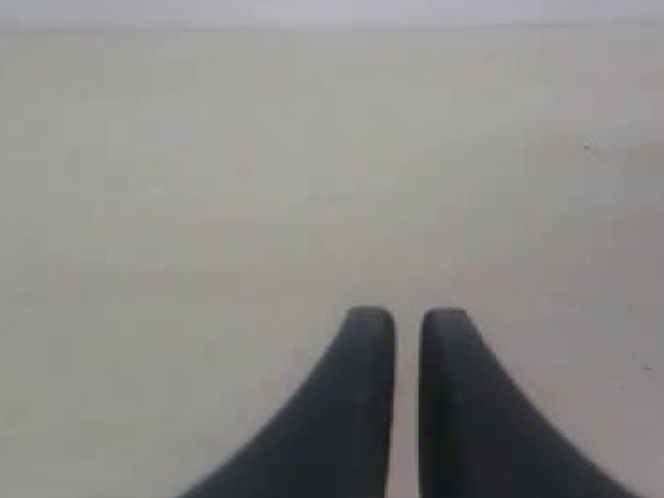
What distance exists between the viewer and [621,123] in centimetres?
54.2

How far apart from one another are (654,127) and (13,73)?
43.0 cm

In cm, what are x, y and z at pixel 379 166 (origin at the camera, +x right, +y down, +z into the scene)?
(2.7, -4.7, 51.1)

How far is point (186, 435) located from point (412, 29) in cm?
41.3

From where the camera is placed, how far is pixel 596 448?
0.339 metres

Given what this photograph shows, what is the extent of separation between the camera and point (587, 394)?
36.1 centimetres

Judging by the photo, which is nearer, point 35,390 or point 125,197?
point 35,390

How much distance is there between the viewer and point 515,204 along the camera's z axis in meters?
0.473

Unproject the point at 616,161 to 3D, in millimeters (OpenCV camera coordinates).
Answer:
(166, -51, 506)

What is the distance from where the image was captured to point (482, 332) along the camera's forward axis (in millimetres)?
395

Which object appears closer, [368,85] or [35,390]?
[35,390]

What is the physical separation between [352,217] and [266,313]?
83mm

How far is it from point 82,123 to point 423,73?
0.742ft

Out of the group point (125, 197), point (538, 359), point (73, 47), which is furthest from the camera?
point (73, 47)

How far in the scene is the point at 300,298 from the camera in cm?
42.0

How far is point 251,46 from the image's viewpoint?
65.5cm

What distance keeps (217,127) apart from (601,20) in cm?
32.2

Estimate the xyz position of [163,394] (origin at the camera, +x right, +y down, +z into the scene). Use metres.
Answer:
(-0.067, 0.058, 0.376)

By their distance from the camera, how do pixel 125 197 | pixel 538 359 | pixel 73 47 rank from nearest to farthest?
pixel 538 359, pixel 125 197, pixel 73 47

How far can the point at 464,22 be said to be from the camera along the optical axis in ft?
2.199

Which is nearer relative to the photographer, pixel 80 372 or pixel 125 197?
pixel 80 372

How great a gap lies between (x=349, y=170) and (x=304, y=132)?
2.14 inches

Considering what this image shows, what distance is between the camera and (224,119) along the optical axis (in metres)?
0.564
